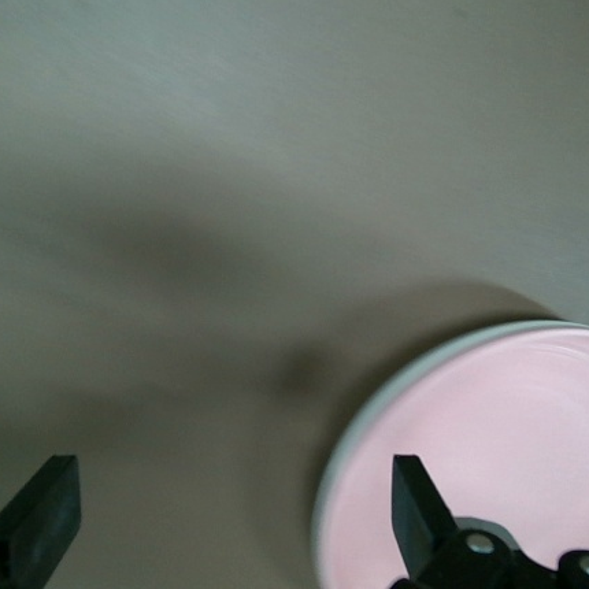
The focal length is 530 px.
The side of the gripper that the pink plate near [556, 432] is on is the right.
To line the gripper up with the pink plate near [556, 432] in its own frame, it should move 0.160 m right and 0.034 m down.
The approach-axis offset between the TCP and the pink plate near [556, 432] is 0.110 m.
